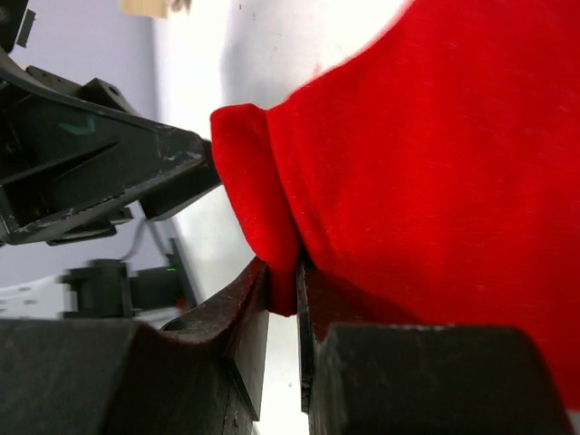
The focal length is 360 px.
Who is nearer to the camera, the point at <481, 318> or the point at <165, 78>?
point at <481, 318>

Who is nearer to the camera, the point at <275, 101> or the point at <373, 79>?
point at <373, 79>

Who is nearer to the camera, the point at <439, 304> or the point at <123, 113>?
point at <439, 304>

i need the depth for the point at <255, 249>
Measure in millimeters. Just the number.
132

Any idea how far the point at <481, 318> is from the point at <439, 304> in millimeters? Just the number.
11

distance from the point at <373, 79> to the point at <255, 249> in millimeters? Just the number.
71

